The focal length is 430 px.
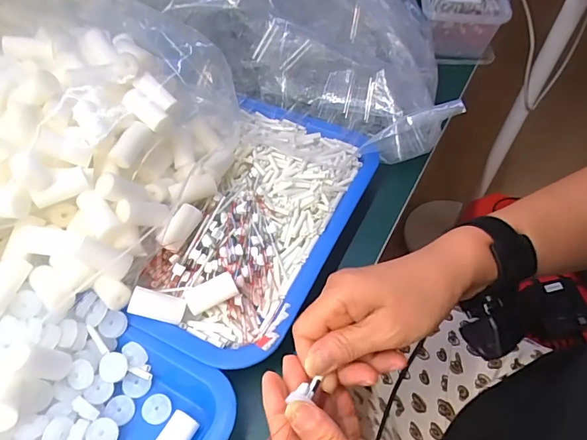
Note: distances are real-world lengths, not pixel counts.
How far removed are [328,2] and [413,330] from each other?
0.43 m

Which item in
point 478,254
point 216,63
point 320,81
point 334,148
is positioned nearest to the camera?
point 478,254

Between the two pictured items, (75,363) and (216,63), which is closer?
(75,363)

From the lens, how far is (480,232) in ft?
1.02

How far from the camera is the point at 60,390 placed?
1.029ft

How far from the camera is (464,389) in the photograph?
1.562 feet

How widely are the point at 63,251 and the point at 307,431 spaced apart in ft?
0.74

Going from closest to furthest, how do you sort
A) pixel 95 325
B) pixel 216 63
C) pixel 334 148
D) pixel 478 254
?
1. pixel 478 254
2. pixel 95 325
3. pixel 216 63
4. pixel 334 148

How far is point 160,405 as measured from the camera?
325mm

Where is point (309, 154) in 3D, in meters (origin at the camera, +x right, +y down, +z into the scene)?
(0.018, -0.071, 0.467)

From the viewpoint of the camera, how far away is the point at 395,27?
53.5cm

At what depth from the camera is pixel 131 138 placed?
37.3 centimetres

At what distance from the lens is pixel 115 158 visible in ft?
1.20

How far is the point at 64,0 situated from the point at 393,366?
2.054 ft

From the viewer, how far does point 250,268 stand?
37.5cm

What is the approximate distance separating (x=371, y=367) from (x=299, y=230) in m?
0.16

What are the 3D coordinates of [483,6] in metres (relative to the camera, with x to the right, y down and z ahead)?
(0.268, -0.300, 0.607)

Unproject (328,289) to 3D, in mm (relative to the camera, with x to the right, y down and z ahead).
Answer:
(23, 46, 285)

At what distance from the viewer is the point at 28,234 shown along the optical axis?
0.33m

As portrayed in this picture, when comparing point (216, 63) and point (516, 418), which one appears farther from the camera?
point (216, 63)

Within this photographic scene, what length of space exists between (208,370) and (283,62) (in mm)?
353

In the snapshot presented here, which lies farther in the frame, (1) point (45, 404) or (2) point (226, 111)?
(2) point (226, 111)

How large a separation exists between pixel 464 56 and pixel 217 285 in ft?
1.65
